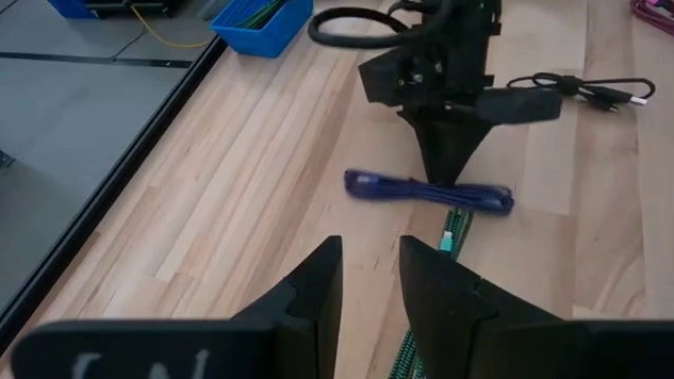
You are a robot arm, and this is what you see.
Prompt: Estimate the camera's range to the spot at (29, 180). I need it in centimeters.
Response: Approximately 201.4 cm.

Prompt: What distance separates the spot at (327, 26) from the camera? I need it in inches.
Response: It's about 21.7 in away.

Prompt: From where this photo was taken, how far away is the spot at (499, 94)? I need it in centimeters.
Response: 24.9 cm or so.

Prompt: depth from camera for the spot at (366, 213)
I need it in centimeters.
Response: Roughly 35.3 cm.

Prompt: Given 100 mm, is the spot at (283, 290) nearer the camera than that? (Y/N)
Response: Y

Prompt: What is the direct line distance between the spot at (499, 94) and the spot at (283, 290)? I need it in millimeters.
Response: Looks like 238 mm.

